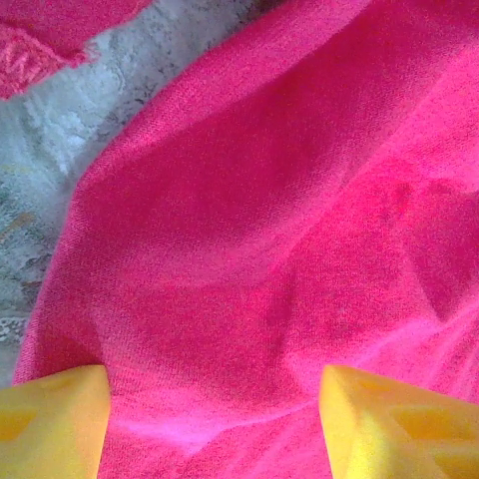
Ignoring sideways offset, the red cloth at column 308, row 207 is ahead of the fingertips along the approach axis by 1.7 cm.
To line up with the red cloth at column 308, row 207, the gripper must shift right.
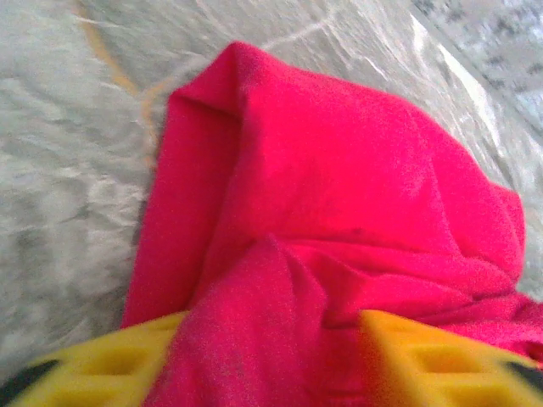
Ignoring sideways offset, the red cloth at column 311, row 201 is ahead of the fingertips along the approach axis by 2.9 cm.
To line up with the red cloth at column 311, row 201, the gripper must shift right.
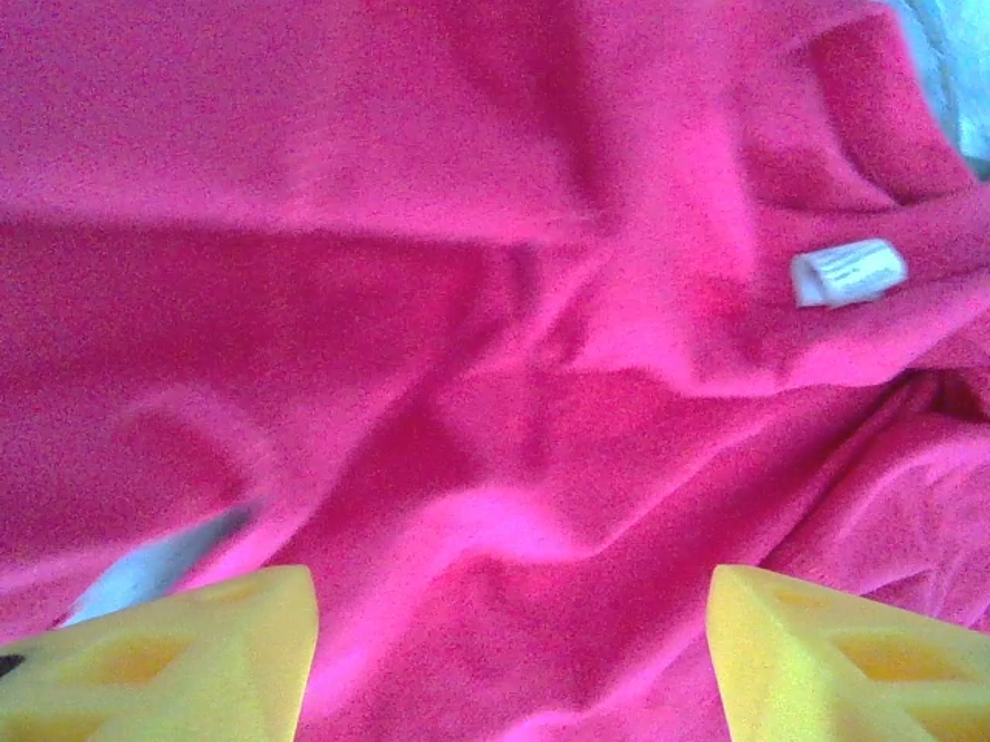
Ignoring sideways offset, the red cloth at column 514, row 410 is ahead of the fingertips along the approach axis by 7.1 cm.
To line up with the white tag at column 846, row 274, the gripper must shift right.
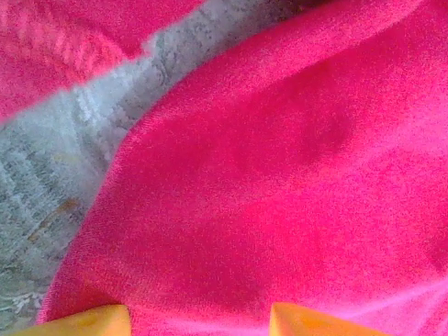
Ignoring sideways offset, the red cloth at column 304, row 173 is ahead of the fingertips along the approach axis by 1.3 cm.
To line up with the red cloth at column 304, row 173, the gripper must shift right.
